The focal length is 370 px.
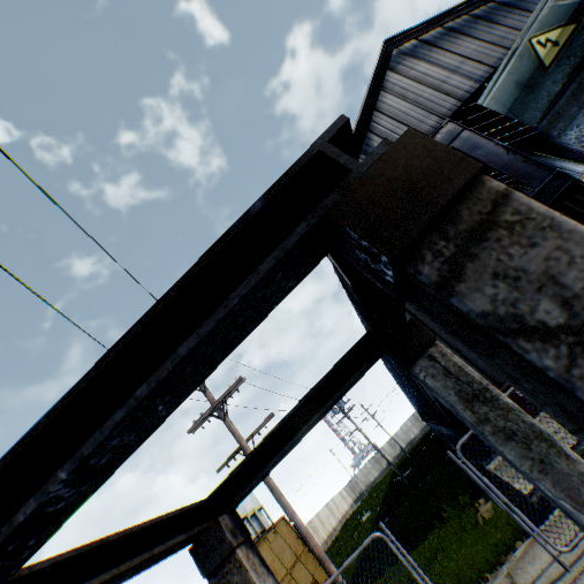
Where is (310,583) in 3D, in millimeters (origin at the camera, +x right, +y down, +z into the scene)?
(691, 12370, 16797)

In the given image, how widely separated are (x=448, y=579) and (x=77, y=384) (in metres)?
11.9

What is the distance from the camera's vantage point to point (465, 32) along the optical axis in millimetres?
20020

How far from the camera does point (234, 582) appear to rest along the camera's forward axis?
2.77 meters

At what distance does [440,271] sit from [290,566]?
2007 cm

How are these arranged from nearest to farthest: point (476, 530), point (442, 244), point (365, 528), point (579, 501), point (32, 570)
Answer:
point (442, 244) < point (32, 570) < point (579, 501) < point (476, 530) < point (365, 528)

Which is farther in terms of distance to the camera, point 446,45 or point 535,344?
point 446,45

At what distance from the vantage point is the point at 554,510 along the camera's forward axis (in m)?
8.30

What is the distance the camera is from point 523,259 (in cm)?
83

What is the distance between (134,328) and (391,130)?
21241 millimetres

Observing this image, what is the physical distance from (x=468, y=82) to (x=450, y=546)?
2033 centimetres

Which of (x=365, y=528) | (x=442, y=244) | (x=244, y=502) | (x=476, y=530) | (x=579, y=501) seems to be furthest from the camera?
(x=244, y=502)

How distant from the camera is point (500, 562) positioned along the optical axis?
344 inches

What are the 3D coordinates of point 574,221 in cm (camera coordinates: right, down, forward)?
(60, -16, 82)

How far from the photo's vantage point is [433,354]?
9.33 ft

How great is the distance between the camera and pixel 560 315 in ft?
2.57

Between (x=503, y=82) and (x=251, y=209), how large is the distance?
1.70 metres

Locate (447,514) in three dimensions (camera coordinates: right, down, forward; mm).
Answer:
(5578, 7999, 14415)

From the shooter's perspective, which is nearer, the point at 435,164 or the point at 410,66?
the point at 435,164

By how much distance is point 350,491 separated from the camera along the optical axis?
241ft

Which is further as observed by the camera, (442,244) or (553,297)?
(442,244)

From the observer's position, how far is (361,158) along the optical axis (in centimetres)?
1954

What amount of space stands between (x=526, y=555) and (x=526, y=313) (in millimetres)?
9509
